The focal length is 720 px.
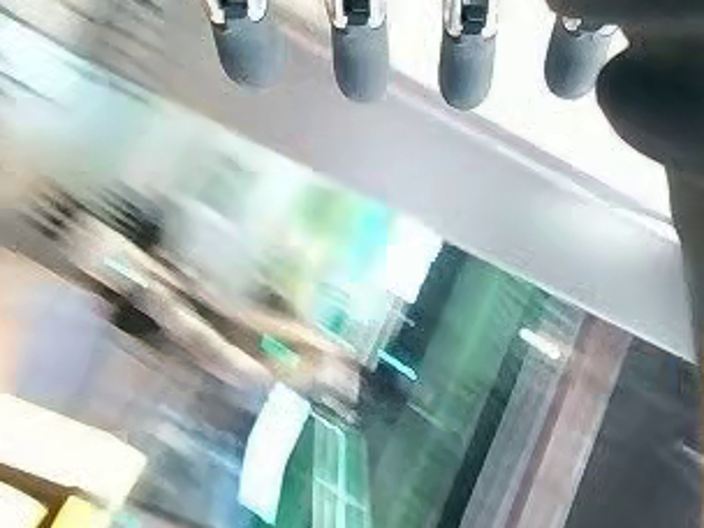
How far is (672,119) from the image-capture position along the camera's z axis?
0.065 metres

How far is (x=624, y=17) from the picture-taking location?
2.40 inches

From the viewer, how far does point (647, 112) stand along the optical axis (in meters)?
0.068

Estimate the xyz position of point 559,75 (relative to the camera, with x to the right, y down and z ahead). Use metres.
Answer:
(0.052, -0.047, 0.176)

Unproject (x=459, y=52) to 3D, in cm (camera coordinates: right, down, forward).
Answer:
(2.7, -5.2, 17.6)

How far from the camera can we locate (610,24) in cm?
6.3

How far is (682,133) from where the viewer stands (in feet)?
0.212

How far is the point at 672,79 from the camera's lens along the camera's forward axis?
0.211 ft

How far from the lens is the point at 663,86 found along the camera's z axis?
65 mm

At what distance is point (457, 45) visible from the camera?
6.84 inches

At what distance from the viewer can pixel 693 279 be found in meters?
0.082
